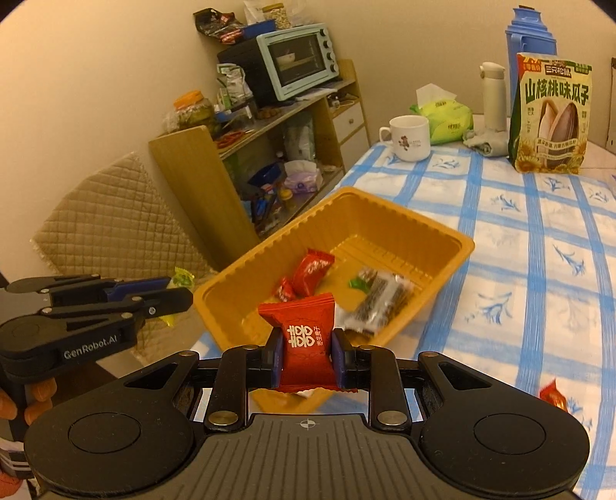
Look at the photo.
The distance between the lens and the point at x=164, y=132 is 88.8 centimetres.
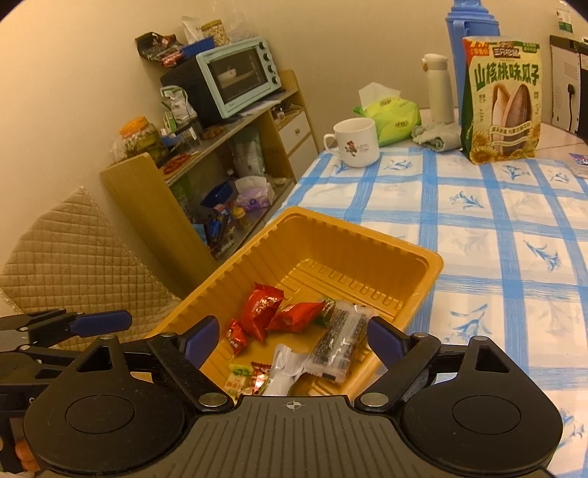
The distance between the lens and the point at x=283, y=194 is 118.1 centimetres.
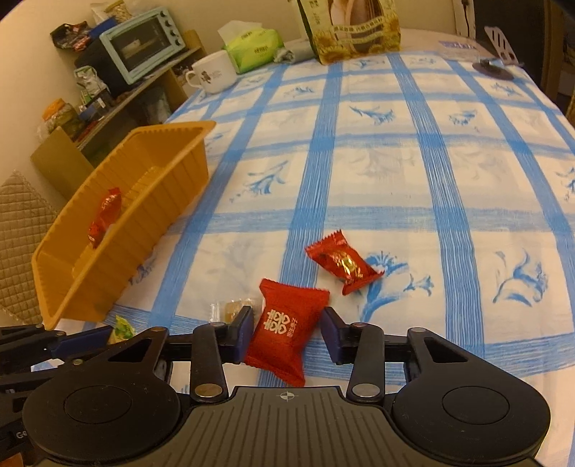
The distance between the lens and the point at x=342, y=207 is 22.1 centimetres.
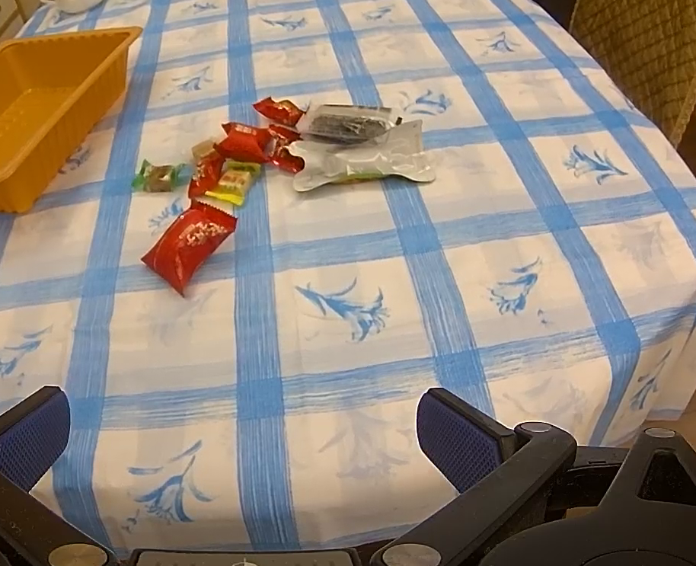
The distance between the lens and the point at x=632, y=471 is 7.6 centimetres.
